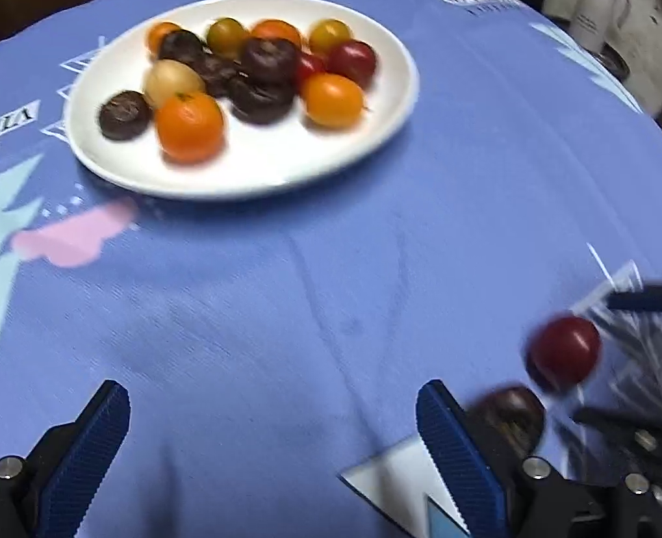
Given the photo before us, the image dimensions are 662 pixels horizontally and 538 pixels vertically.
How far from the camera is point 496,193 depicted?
0.816 feet

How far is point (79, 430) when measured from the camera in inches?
2.99

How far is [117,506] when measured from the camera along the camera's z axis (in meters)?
0.146

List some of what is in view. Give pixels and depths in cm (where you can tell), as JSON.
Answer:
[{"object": "white oval plate", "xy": [122, 158], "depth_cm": 22.9}, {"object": "white jug", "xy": [599, 9]}, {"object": "red plum", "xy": [567, 350], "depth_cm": 17.1}, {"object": "dark brown fruit", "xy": [512, 415], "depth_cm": 15.6}, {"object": "blue patterned cloth", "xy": [278, 275], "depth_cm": 20.9}]

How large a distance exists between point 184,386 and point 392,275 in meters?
0.121

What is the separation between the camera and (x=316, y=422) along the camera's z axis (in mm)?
176

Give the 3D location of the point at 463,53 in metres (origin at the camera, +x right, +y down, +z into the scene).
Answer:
(0.132, -0.201, 0.325)

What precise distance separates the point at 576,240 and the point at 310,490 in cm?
22.8

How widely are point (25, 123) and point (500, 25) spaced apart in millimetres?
498

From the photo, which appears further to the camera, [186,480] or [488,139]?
[488,139]

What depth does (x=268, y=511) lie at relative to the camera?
0.508ft

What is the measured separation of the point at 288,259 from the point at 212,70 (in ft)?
0.511

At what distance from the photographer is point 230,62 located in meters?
0.261

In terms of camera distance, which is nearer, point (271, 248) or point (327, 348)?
point (327, 348)

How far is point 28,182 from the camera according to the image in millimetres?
231

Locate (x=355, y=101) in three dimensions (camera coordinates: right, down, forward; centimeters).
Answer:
(1.8, -10.5, 23.6)

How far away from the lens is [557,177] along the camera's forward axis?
0.262 metres

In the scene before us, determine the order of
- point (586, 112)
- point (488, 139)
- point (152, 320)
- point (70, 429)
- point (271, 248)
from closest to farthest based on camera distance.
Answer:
point (70, 429) < point (152, 320) < point (271, 248) < point (488, 139) < point (586, 112)
